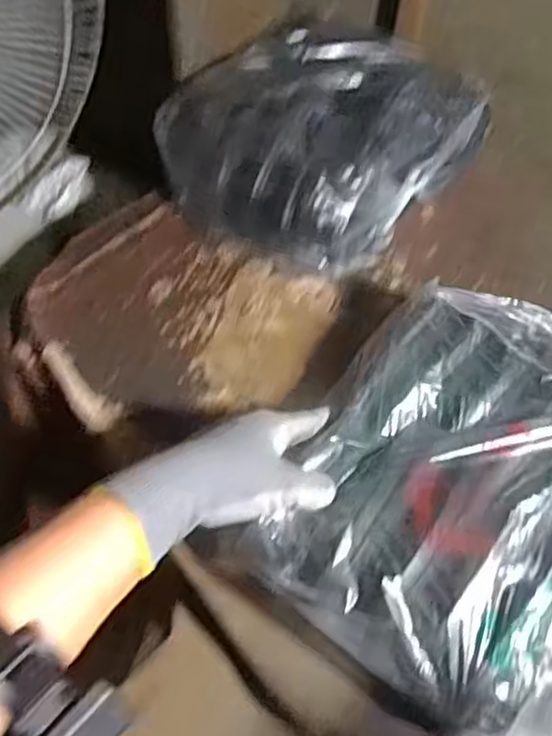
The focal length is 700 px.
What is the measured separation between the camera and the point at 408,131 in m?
0.678

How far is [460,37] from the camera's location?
0.762 metres

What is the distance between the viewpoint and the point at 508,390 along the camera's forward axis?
1.661ft

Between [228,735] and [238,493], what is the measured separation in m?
0.206

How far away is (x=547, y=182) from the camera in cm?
76.3

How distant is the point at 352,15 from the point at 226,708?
2.460ft

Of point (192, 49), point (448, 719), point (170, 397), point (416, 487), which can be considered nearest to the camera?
point (448, 719)

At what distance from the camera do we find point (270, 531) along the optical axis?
0.456 metres

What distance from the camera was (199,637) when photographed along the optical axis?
525 millimetres

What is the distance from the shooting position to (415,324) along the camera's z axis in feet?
1.784

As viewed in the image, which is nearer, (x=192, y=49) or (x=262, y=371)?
(x=262, y=371)

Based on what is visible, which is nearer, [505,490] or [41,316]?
[505,490]

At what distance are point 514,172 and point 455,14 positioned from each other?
16.8cm

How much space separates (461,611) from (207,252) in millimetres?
442

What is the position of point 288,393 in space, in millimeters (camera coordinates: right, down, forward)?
(11, 23, 614)

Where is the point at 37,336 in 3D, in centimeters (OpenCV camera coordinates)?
(-20.4, -2.5, 62.4)

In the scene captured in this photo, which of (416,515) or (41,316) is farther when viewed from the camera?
(41,316)

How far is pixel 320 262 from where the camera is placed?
0.671m

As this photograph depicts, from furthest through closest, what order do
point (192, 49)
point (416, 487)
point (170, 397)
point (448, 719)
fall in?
point (192, 49), point (170, 397), point (416, 487), point (448, 719)

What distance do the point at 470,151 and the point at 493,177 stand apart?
0.040 m

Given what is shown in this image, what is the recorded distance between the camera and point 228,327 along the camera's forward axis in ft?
2.163

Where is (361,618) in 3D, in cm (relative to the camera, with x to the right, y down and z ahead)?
(5.3, 15.6, 42.2)
